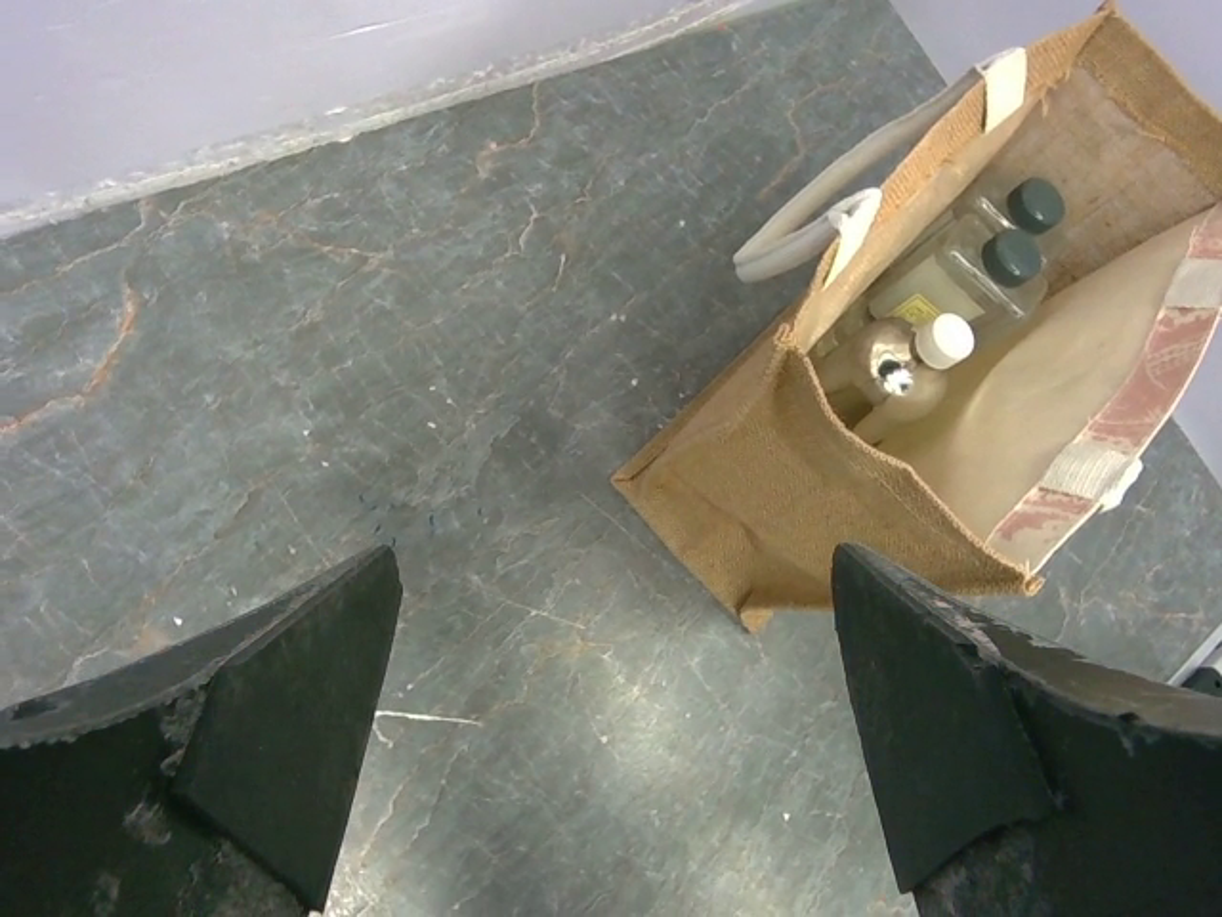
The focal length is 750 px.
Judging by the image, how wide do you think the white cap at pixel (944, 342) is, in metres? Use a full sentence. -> The breadth of the white cap at pixel (944, 342) is about 0.035 meters.
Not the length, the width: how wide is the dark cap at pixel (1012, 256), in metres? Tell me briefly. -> The dark cap at pixel (1012, 256) measures 0.036 meters across.
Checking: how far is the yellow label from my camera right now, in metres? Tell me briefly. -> The yellow label is at a depth of 0.506 meters.
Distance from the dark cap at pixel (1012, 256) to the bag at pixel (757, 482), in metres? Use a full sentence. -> The 3D distance between the bag at pixel (757, 482) and the dark cap at pixel (1012, 256) comes to 0.226 meters.
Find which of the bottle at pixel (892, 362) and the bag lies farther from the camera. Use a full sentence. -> Comparing the bottle at pixel (892, 362) with the bag, the object at greater depth is the bottle.
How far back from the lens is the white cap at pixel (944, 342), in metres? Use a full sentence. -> The range from the camera to the white cap at pixel (944, 342) is 0.443 meters.
